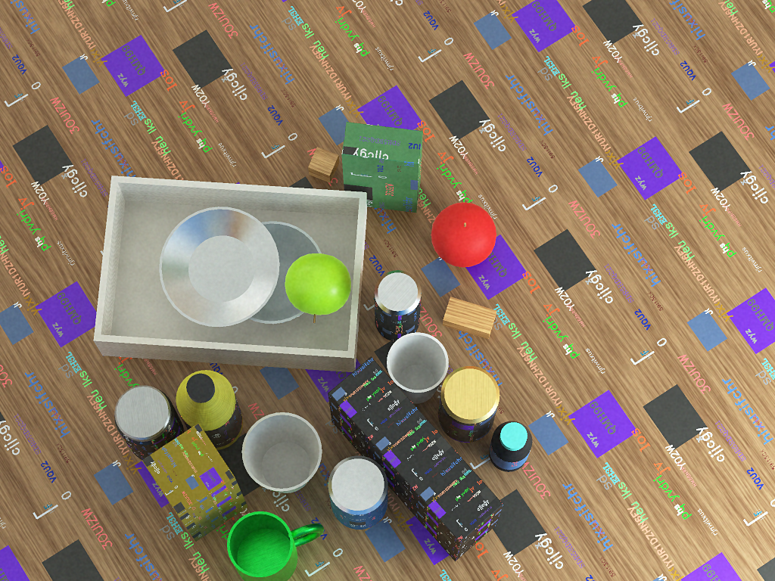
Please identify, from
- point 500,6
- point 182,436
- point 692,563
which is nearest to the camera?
point 182,436

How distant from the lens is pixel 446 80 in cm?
244.8

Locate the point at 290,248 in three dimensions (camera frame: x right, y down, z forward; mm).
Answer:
(-116, -50, 2376)

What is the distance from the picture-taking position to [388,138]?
2.232 m

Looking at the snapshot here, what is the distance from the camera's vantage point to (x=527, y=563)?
2.294m

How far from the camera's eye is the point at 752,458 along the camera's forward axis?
7.630ft

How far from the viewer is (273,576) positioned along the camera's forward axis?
2.196 metres

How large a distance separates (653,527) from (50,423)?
2.344ft

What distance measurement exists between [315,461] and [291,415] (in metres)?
0.065

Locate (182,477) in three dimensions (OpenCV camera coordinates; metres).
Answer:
(-0.217, 0.199, 2.110)

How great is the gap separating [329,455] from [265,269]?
0.755ft

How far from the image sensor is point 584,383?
2.349 m

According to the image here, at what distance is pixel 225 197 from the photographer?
7.749 feet

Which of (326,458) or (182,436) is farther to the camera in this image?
(326,458)

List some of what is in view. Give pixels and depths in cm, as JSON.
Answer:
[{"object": "jar", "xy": [147, 420], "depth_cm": 219.6}, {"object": "cup", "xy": [418, 365], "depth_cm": 235.0}]

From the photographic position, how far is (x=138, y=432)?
2193 millimetres

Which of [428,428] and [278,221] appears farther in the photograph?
[278,221]

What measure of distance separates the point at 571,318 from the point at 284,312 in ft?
1.119
